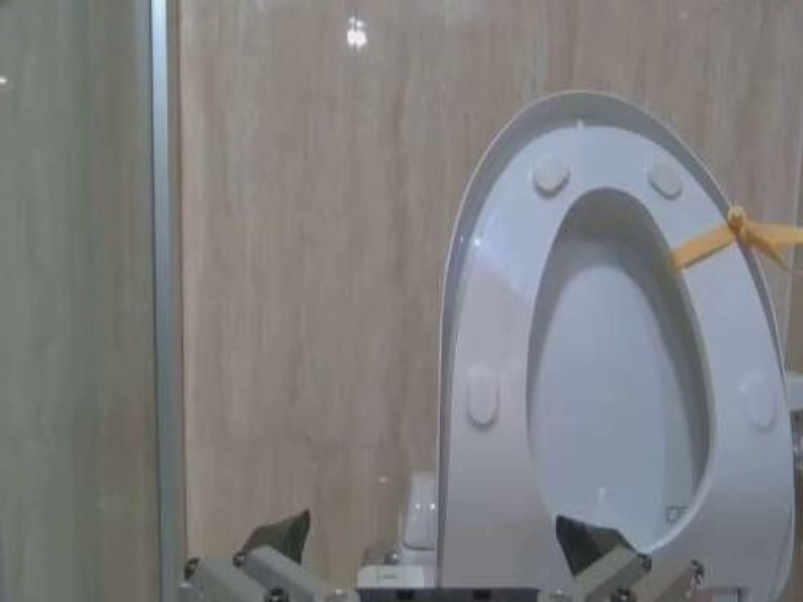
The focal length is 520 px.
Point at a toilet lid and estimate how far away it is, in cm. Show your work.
Position in the image: (612, 383)
Edges: (442, 339), (779, 348)
Apparent size = √((779 − 442)² + (348 − 339)²) = 337 px
Physical size ≈ 34.6 cm
Depth = focal length × physical size ÷ apparent size = 520 × 34.6 ÷ 337 = 53.4 cm
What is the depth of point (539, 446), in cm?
58.5
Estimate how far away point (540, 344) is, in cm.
58.5
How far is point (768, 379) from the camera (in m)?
0.519
